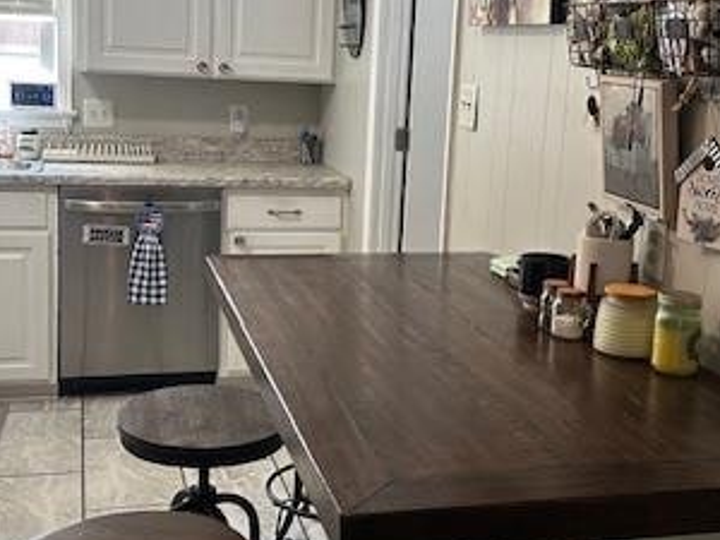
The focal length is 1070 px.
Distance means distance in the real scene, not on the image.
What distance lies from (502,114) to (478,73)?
0.22 meters

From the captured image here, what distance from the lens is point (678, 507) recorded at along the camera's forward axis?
1.33 m

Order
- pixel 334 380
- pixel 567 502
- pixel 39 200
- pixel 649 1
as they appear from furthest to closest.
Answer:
pixel 39 200, pixel 649 1, pixel 334 380, pixel 567 502

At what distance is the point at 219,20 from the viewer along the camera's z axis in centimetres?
442

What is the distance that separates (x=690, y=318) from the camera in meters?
1.76

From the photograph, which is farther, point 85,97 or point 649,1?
point 85,97

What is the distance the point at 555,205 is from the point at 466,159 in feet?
1.91

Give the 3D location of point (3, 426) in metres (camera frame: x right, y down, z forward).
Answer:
(-1.32, 0.58, 3.99)

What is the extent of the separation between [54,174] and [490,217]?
2.02 metres

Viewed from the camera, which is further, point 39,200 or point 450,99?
point 39,200

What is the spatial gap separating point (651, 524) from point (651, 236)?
0.81 m

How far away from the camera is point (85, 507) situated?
3331 millimetres

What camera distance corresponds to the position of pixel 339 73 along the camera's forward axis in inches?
177

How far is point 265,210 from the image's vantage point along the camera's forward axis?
14.0 feet

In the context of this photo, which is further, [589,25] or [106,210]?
[106,210]

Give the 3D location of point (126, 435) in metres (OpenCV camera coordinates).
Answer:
(-0.49, 0.34, 2.25)

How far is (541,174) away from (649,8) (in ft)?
2.18

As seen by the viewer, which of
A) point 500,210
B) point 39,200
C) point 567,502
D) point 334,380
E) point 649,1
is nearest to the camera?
point 567,502

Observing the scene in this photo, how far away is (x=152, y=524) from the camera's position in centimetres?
182

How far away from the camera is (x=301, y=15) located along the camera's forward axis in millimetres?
4484

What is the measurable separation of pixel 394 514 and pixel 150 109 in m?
3.73

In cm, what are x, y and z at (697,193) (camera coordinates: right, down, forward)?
(59, -14, 186)

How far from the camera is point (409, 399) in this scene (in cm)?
158
